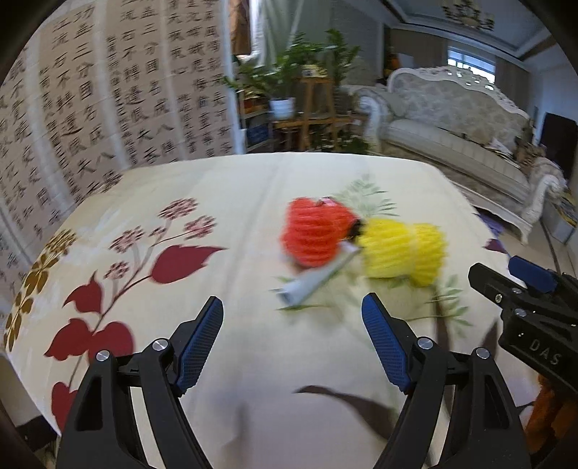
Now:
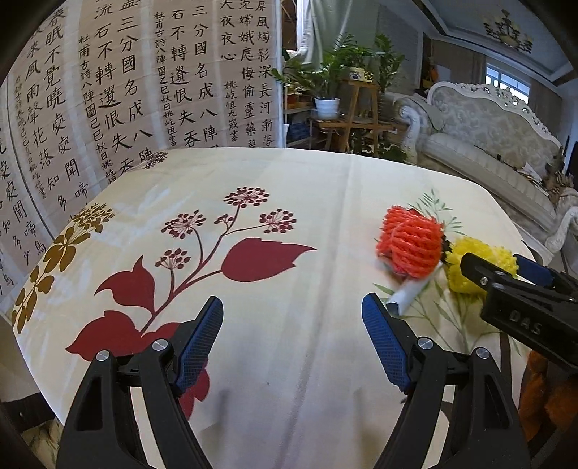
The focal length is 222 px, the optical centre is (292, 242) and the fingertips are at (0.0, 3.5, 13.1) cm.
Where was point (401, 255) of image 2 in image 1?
[298, 246]
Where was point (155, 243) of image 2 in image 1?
[104, 259]
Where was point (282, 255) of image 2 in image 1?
[196, 257]
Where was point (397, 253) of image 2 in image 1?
[295, 244]
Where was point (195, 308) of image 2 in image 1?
[129, 308]
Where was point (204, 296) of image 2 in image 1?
[136, 299]
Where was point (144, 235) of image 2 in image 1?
[97, 253]
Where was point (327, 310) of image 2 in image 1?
[226, 304]
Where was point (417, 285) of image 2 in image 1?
[316, 273]
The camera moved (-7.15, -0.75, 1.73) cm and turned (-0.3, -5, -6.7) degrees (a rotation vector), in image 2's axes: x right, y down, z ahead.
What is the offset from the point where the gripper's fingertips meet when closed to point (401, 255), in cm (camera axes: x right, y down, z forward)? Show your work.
Match in image 1: (298, 246)
Lens distortion: too large to triangulate
Depth by eye: about 16.2 cm
Right of the camera: about 8.7 cm
Down from the camera: about 1.0 cm
Offset = (right, down, depth) - fingertips = (8.7, 1.0, 16.2) - (0.0, 3.5, 13.1) = (8.7, -2.5, 3.1) cm
Between the fingers? no
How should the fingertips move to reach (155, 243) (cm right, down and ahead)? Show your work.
Match in image 1: (104, 259)
Lens distortion: too large to triangulate
Depth by eye: about 21.4 cm
Right of the camera: about -15.3 cm
Down from the camera: about 0.1 cm
Offset = (right, down, depth) - fingertips = (-15.3, 0.1, 21.4) - (0.0, 3.5, 13.1) = (-15.3, -3.4, 8.3) cm
Between the fingers? no
